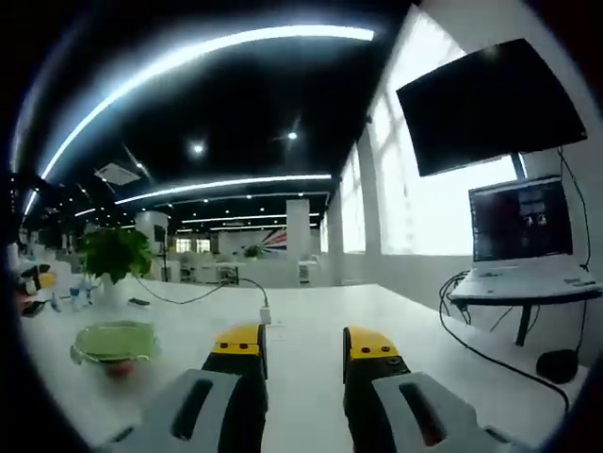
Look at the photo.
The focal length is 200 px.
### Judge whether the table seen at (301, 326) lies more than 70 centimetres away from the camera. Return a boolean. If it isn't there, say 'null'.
false

